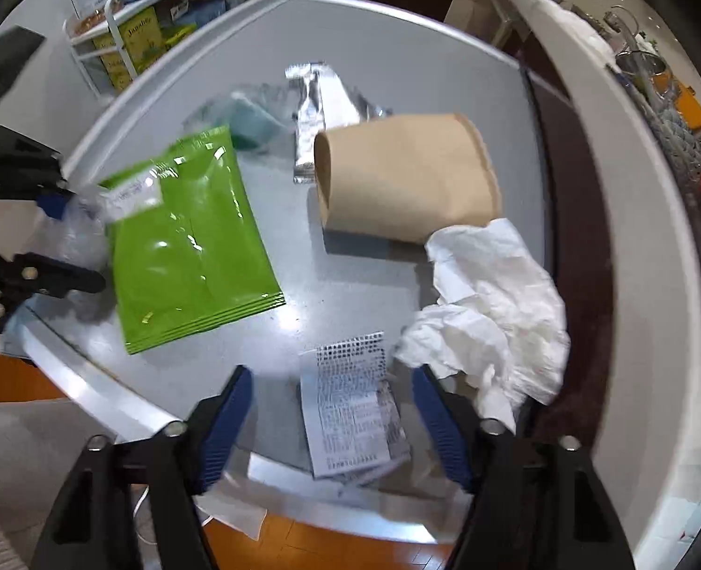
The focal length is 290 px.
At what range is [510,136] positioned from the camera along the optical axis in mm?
225

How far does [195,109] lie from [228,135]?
0.08 metres

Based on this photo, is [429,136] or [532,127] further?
[532,127]

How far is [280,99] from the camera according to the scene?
0.19m

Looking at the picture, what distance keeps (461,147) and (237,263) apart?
139 mm

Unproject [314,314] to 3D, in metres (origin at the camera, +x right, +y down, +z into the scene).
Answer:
(-0.019, 0.016, 0.152)

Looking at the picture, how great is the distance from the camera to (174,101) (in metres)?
0.18

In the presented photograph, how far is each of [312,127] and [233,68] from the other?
0.13m

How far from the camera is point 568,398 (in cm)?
11.6

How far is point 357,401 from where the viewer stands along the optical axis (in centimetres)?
14.3

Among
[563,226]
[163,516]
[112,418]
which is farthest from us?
[563,226]

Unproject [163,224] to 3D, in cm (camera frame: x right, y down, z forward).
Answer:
(-10.1, -3.4, 13.0)

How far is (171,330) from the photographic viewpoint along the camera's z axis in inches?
5.17

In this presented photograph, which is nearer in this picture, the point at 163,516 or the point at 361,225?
the point at 163,516

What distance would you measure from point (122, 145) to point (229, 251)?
0.16 m

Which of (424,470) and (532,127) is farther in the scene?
(532,127)

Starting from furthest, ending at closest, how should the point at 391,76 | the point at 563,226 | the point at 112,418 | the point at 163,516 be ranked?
the point at 391,76 → the point at 563,226 → the point at 112,418 → the point at 163,516

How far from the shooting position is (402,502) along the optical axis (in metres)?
0.13

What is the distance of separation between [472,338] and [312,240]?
0.331ft

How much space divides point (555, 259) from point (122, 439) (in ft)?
1.04

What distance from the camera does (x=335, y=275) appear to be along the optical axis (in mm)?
160

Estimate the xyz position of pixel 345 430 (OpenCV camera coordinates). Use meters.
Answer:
(-0.002, 0.076, 0.138)

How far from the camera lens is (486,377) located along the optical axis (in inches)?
4.75
